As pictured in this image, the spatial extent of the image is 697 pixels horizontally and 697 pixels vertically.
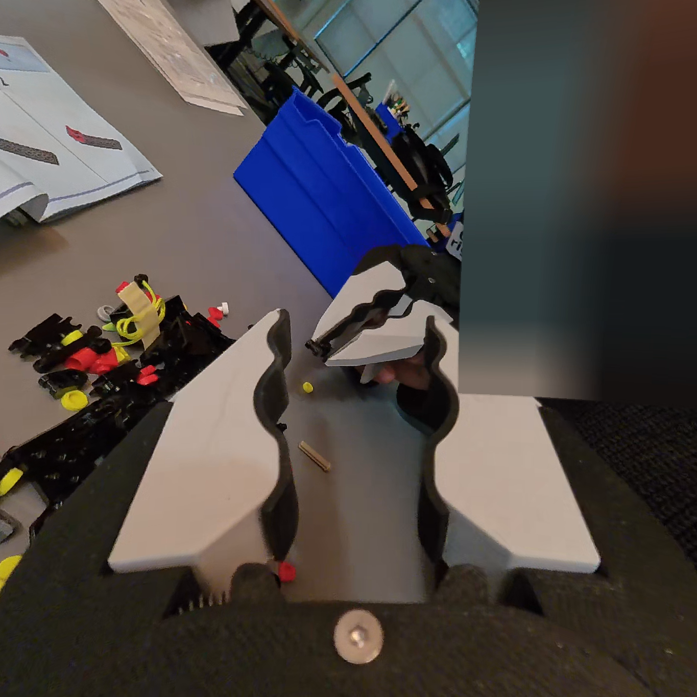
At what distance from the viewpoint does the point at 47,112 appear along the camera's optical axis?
9.65 inches

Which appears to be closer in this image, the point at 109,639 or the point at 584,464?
the point at 109,639

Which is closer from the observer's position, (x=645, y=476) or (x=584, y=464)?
(x=584, y=464)

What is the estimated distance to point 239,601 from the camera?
0.06 metres

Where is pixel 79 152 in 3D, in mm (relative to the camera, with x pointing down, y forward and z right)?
(-112, 245, -153)

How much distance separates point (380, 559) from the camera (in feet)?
0.80

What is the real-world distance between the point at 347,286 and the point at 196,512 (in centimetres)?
19.7

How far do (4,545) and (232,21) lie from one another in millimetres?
3322

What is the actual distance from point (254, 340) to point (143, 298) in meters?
0.10

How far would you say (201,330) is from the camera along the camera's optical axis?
217mm

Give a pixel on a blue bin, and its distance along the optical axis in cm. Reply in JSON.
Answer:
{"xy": [315, 195], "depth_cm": 40.7}

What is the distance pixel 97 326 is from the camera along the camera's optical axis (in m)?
0.19

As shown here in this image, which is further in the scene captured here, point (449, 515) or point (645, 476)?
point (645, 476)

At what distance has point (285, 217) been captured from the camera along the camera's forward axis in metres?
0.42

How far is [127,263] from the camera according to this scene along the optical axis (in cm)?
22.5

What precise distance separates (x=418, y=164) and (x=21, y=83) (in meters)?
1.59

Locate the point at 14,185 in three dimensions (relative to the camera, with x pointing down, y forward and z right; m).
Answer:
(-0.060, 0.158, -0.122)

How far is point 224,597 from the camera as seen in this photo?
0.07 meters

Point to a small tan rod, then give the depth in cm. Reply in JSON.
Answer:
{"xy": [314, 456], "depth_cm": 24.8}
